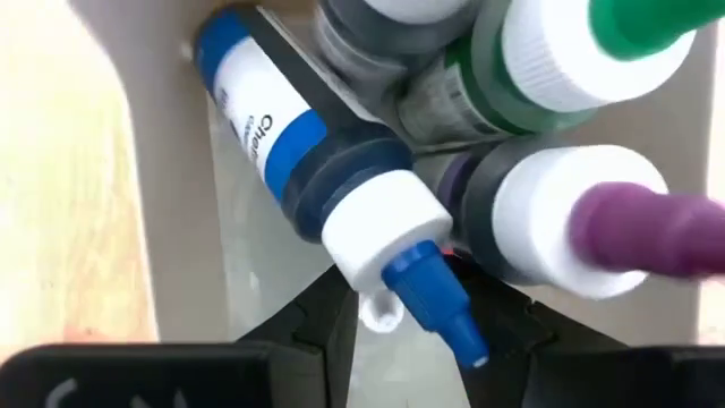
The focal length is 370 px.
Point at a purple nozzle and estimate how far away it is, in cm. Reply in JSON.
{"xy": [589, 220], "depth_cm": 6.2}
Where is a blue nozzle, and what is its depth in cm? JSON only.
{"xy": [428, 288], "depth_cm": 7.4}
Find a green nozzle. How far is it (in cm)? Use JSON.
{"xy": [641, 20], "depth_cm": 5.6}
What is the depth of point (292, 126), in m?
0.09
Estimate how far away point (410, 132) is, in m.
0.13
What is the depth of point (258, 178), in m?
0.15
